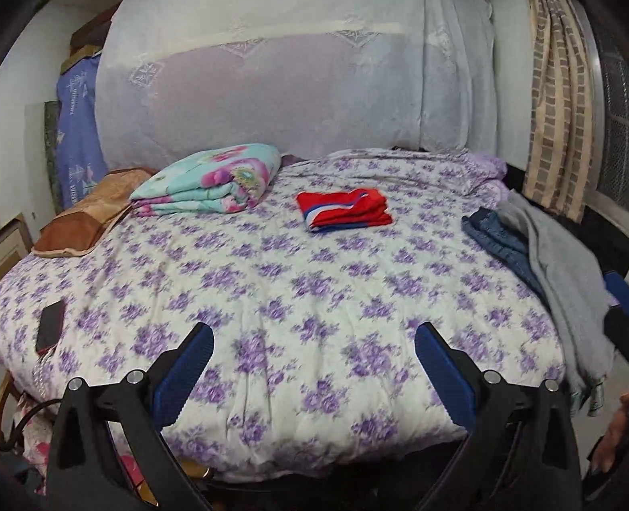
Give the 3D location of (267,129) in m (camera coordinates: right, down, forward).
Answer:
(-0.192, -0.519, 0.910)

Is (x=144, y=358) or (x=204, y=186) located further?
(x=204, y=186)

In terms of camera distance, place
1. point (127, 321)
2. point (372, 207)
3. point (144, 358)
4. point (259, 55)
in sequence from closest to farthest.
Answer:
point (144, 358) → point (127, 321) → point (372, 207) → point (259, 55)

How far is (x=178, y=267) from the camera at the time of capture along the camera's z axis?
1.437ft

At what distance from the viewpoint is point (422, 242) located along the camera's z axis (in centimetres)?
53.0

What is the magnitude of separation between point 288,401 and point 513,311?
398mm

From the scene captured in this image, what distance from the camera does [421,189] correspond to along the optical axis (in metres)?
0.822

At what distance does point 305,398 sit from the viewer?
0.789 feet

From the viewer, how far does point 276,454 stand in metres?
0.189

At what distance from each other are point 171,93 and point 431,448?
1290 millimetres

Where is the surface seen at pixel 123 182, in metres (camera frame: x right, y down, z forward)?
(-0.750, -0.291, 0.727)

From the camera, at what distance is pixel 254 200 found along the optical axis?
0.655 m

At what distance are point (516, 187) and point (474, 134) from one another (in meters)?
0.311

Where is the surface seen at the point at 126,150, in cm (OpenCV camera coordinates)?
(-88.0, -49.6, 83.3)

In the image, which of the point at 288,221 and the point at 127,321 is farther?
the point at 288,221

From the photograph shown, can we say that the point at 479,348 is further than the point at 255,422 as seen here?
Yes

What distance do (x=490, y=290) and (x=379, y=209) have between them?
33.4 cm

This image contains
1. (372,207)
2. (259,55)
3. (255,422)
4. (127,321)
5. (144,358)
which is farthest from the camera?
(259,55)

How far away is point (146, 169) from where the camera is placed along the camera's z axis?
867 mm

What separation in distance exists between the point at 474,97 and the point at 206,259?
1239mm

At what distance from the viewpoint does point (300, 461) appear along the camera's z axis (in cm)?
18.5

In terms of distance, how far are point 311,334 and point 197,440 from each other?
0.664 feet

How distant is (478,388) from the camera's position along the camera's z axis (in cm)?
6.1
